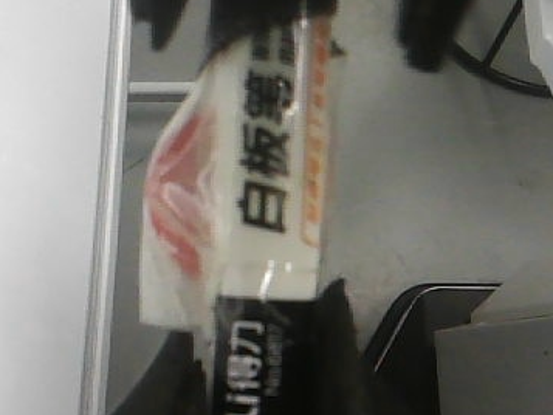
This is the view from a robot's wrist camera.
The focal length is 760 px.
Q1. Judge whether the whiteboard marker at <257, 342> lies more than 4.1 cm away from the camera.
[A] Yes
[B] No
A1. A

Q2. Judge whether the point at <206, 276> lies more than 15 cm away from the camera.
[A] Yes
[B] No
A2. B

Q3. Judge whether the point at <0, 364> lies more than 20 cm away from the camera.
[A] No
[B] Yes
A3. B

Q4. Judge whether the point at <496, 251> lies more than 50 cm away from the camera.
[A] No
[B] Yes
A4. B

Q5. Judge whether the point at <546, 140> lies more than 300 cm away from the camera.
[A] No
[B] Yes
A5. A

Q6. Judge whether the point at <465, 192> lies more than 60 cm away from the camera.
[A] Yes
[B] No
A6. A

